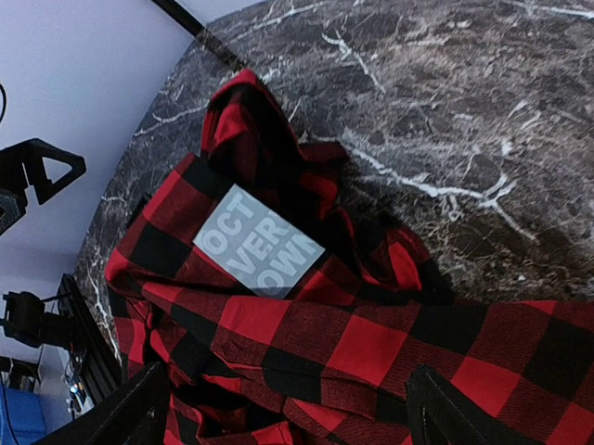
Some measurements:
<question>Which vertical direction in the frame gets the white tag over to the plaid garment at pixel (310, 366)?</question>
<answer>down</answer>
<question>Is the white tag positioned on the right of my jaws?</question>
<answer>no</answer>
<question>Quick one: left or right to back the gripper off from the plaid garment at pixel (310, 366)?</question>
<answer>left</answer>
<question>Would the fingertips overshoot the white tag if the gripper advanced 14 cm?</question>
<answer>yes</answer>
<question>With a forward move of 3.1 cm, do the fingertips end up short of where they'd be level with the plaid garment at pixel (310, 366)?</question>
<answer>yes</answer>
